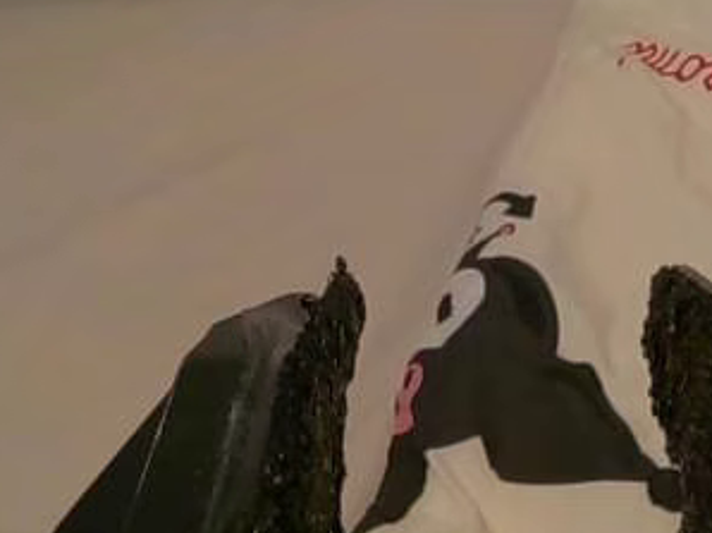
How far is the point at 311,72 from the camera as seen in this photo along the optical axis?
0.831 metres

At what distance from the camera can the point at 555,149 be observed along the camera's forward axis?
59.0cm

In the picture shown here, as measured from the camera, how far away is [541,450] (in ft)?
1.424

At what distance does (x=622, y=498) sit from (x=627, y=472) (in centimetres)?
1.3

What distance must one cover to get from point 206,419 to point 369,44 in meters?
0.795

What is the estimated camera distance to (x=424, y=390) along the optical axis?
1.559 feet

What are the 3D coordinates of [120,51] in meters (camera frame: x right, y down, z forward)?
(-0.223, -0.204, 0.927)

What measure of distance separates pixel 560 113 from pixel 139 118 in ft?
1.283

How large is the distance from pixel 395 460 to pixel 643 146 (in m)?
0.244

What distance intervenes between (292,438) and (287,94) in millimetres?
763

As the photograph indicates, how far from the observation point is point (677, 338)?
0.101m

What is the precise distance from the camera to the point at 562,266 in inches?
20.11

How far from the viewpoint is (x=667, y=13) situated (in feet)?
2.214

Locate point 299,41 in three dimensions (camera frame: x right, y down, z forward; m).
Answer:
(-0.050, -0.201, 0.869)

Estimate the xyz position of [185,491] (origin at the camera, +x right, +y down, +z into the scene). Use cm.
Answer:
(-1.2, 1.5, 6.7)

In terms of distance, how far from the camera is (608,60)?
0.651 meters

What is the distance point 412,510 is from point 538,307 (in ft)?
0.407

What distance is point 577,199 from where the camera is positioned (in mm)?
547
